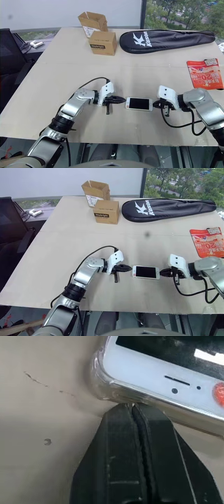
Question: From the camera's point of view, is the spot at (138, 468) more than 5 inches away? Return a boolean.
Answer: False

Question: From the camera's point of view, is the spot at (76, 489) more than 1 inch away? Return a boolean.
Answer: True

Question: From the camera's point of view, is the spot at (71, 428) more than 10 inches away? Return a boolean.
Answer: False

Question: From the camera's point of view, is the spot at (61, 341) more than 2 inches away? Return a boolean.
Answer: True

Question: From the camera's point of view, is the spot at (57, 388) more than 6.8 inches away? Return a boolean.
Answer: False

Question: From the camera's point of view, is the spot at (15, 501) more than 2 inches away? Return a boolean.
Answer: True

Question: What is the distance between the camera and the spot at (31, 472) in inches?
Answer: Somewhere near 4 inches.

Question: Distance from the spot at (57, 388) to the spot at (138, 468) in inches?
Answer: 2 inches or so.

